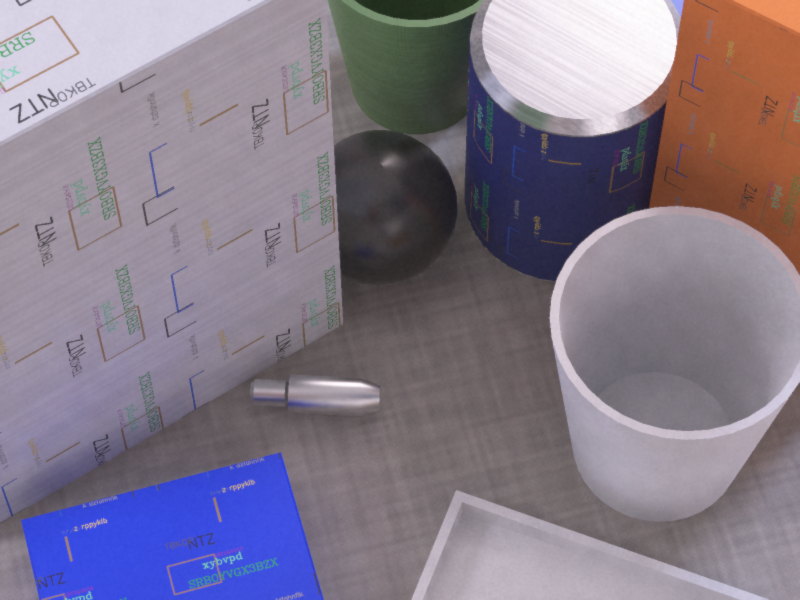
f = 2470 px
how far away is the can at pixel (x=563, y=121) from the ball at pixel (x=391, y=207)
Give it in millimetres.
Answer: Approx. 81 millimeters
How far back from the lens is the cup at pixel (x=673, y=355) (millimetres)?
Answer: Approx. 885 millimeters
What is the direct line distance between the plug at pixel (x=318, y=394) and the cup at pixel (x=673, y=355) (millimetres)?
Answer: Approx. 128 millimeters
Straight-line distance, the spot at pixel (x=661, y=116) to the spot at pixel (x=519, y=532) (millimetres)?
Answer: Approx. 154 millimeters
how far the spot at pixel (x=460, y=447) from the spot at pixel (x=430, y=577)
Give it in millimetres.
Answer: Approx. 57 millimeters
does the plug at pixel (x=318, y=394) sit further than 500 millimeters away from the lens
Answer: Yes
